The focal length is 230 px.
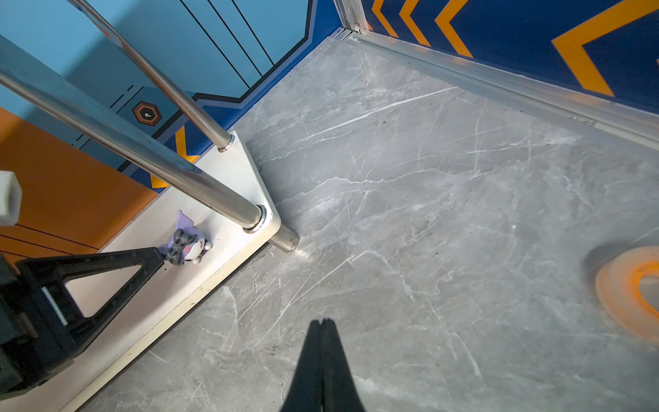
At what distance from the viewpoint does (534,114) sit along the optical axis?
22.4cm

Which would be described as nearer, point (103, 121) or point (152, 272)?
point (103, 121)

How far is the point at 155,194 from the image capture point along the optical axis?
0.561 metres

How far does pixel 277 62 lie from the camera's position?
1.707ft

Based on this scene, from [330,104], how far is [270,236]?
243 mm

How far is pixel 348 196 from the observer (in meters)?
0.282

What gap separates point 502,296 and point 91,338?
29.4 centimetres

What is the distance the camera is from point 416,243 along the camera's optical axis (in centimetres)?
22.0

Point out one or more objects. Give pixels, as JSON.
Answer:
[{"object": "orange tape roll", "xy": [609, 285]}]

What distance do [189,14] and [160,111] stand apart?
0.587 feet

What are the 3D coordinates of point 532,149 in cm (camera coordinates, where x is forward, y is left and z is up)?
(21.1, -19.2, 4.4)

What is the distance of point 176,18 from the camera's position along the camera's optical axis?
1.327 feet

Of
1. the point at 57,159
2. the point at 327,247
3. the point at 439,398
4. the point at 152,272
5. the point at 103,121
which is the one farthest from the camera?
the point at 57,159

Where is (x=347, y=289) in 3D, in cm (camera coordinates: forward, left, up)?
(23.0, -2.5, -8.2)

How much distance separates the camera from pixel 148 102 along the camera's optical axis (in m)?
0.454

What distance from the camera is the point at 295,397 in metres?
0.060

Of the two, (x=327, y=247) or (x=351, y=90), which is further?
(x=351, y=90)

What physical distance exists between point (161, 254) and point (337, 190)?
0.194 m
